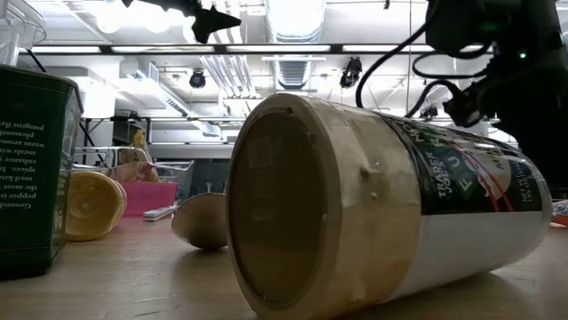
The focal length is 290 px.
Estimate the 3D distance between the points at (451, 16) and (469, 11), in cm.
1.8
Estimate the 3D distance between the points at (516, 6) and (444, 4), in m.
0.065
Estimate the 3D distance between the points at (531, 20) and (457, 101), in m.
0.096
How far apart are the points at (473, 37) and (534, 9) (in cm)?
6.7
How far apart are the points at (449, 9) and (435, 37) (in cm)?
2.7
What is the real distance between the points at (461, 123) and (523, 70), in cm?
7.9
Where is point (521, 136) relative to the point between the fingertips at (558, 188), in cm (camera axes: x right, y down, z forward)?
-5.1, -5.1, -1.7
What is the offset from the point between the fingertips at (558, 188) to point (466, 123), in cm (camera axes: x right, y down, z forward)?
-5.2, -7.4, 6.5
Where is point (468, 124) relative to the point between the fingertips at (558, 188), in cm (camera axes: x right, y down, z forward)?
-4.6, -7.3, 7.0
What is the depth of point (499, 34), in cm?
28.8
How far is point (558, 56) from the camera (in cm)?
27.8
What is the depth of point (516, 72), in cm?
29.4
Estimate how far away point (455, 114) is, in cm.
34.1
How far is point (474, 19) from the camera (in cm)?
26.8
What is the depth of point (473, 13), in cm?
26.5
